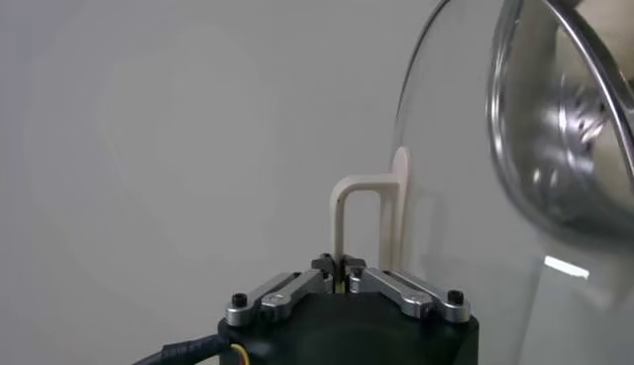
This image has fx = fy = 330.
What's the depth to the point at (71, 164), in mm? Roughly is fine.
579 millimetres
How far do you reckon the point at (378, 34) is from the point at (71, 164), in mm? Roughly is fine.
575 millimetres
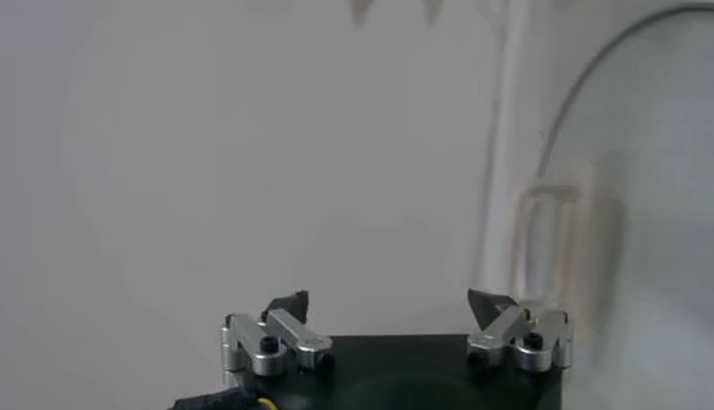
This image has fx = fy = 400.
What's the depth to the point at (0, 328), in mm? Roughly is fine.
698 millimetres
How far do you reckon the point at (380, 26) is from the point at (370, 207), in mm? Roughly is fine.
274 millimetres
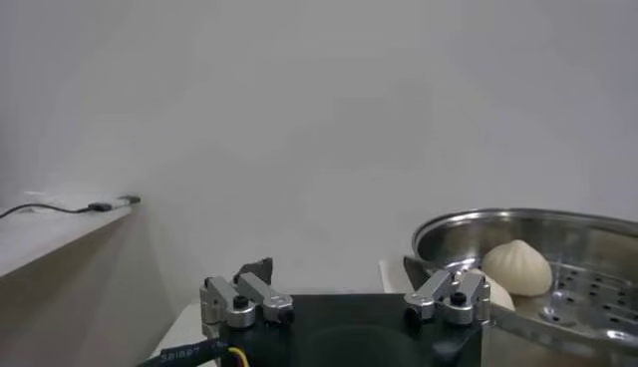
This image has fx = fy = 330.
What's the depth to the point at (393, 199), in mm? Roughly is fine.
638 millimetres
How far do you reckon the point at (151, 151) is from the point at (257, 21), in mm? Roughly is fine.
310 millimetres
